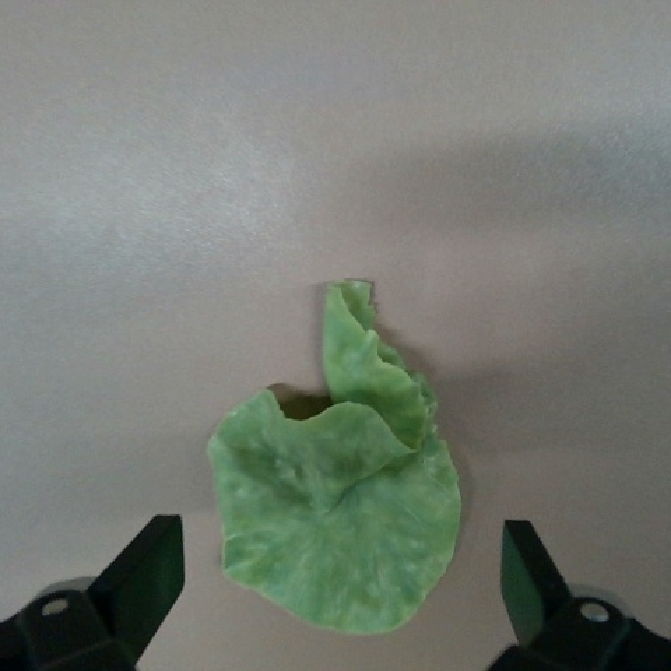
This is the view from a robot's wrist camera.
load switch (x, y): not in frame
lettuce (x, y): (338, 519)
